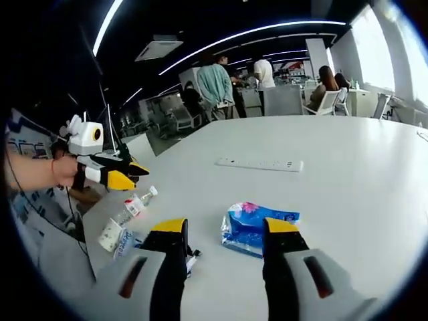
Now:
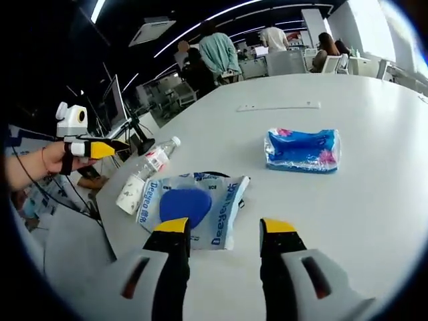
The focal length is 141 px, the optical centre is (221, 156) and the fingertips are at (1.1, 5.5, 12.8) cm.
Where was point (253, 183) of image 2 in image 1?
[206, 257]
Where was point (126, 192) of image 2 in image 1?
[105, 234]
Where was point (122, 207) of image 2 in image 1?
[103, 245]
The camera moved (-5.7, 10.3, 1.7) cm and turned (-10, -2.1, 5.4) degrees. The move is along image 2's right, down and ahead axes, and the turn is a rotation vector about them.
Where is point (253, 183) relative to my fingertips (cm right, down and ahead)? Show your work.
Match in image 1: (206, 257)
Lens distortion: too large to triangulate
Depth: about 22.6 cm
Right of the camera: about 5.3 cm
Down from the camera: about 4.5 cm
Offset = (right, down, depth) - fingertips = (5.3, 4.5, 22.6) - (1.1, 5.5, 12.8) = (4.2, -1.0, 9.8) cm
Between the fingers? no
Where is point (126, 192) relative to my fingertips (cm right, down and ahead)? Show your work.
Match in image 1: (105, 234)
Lens distortion: too large to triangulate
Depth: about 24.6 cm
Right of the camera: about -20.7 cm
Down from the camera: about 7.9 cm
Offset = (right, down, depth) - fingertips = (-20.7, 7.9, 24.6) - (1.1, 5.5, 12.8) = (-21.8, 2.4, 11.8) cm
Between the fingers? no
